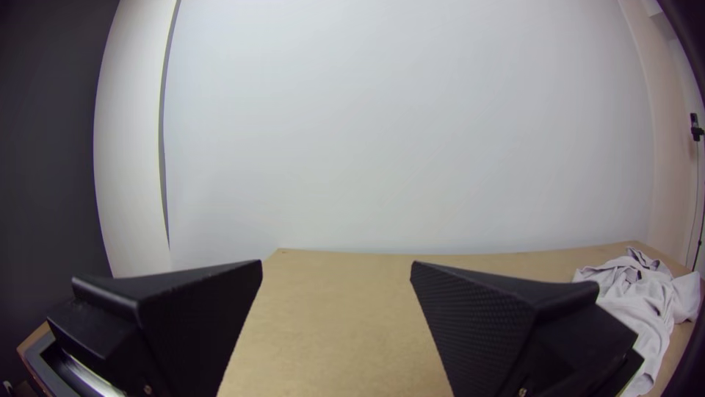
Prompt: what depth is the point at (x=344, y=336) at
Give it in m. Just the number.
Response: 0.291

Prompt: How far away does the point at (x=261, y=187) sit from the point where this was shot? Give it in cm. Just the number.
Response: 60.4

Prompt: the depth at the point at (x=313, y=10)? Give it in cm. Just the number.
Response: 51.3

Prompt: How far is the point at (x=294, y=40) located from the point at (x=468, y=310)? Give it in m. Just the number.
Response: 0.657

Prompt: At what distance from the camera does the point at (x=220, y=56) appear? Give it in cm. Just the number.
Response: 57.2

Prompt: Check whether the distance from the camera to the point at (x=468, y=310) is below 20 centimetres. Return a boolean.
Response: true

